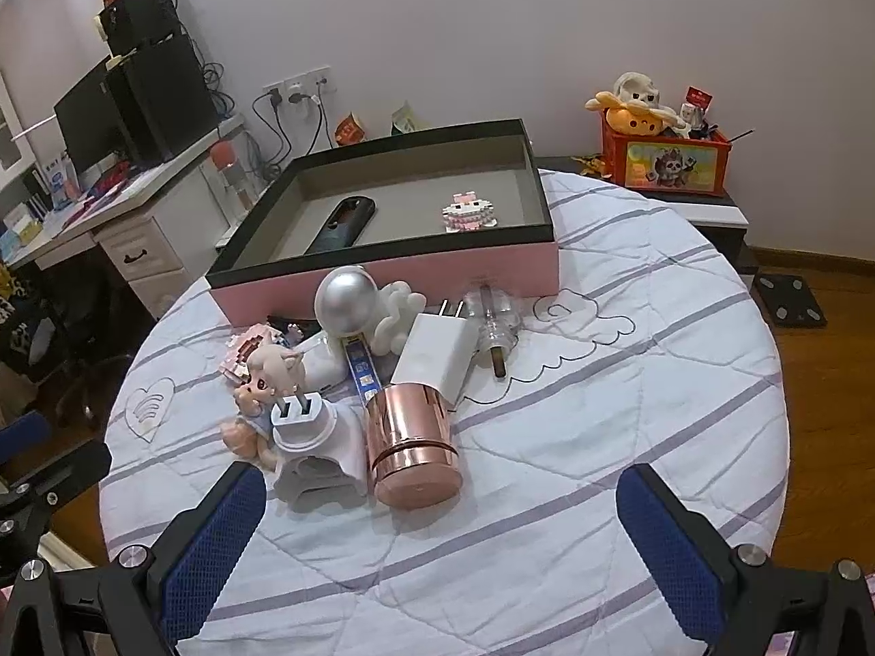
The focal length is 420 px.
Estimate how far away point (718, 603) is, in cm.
5.4
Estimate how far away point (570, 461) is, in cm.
20.9
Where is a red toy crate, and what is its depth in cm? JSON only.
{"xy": [637, 162], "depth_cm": 89.0}
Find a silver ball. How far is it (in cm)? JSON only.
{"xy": [345, 301], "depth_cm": 26.1}
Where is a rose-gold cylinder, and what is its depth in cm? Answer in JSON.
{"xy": [410, 451], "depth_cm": 19.5}
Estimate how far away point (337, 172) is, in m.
0.472
